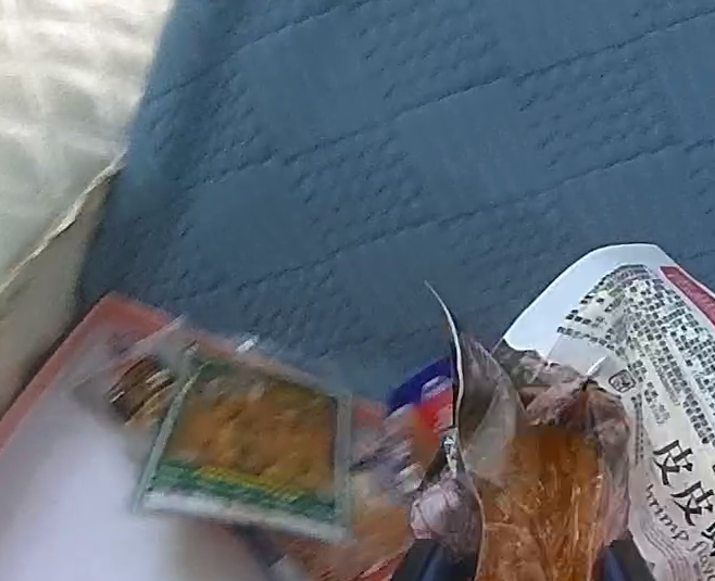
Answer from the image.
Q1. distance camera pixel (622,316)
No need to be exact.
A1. Approximately 17 cm

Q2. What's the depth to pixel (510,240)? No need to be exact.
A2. Approximately 43 cm

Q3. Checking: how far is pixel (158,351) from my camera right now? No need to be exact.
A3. Approximately 47 cm

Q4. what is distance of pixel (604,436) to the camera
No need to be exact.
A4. Approximately 15 cm

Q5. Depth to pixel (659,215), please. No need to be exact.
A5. Approximately 40 cm

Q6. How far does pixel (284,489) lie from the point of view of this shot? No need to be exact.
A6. Approximately 40 cm

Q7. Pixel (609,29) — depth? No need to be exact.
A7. Approximately 37 cm

